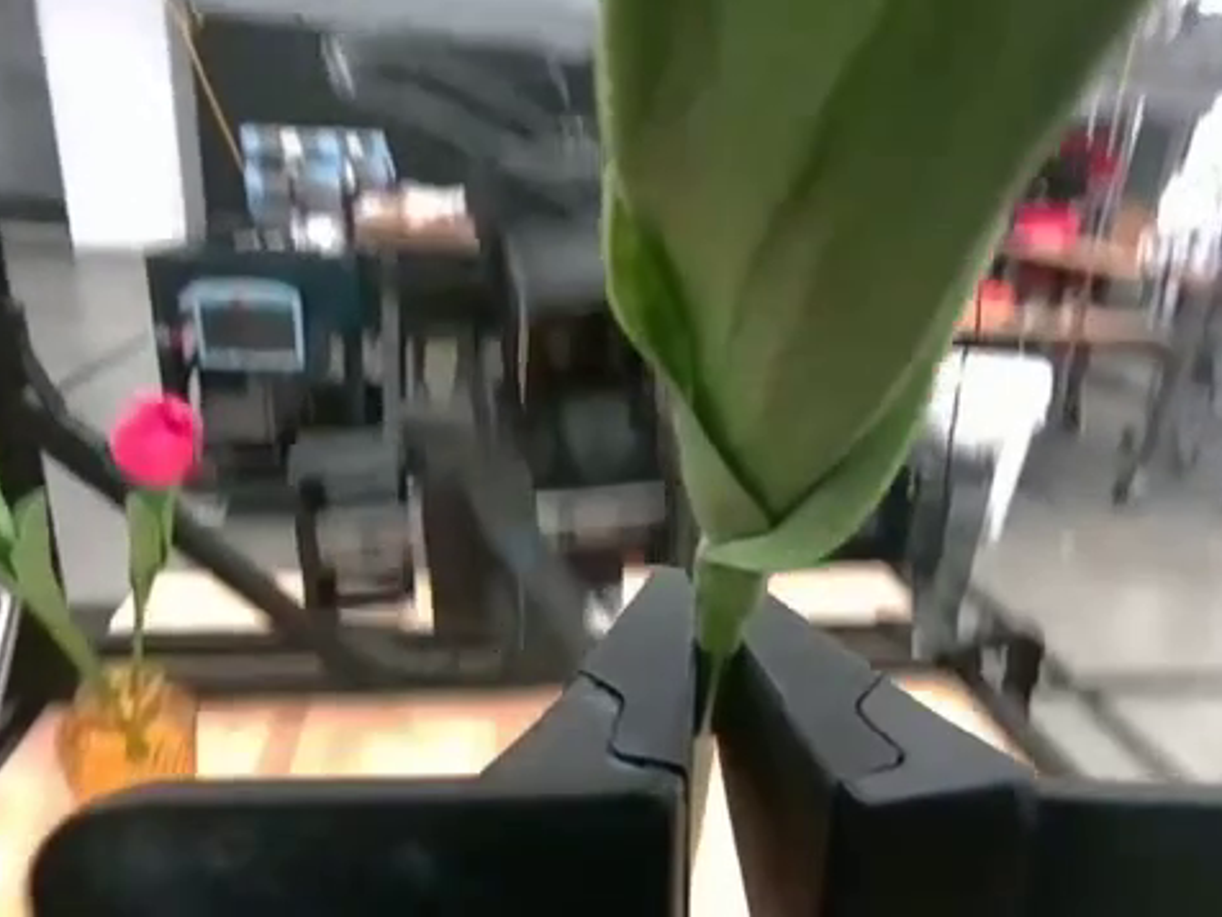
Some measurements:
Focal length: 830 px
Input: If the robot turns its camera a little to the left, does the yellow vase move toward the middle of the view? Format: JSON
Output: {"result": "yes"}
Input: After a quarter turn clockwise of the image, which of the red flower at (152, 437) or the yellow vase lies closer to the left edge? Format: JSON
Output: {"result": "the yellow vase"}
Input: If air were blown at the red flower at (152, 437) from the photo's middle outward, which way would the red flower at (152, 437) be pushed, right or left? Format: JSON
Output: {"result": "left"}
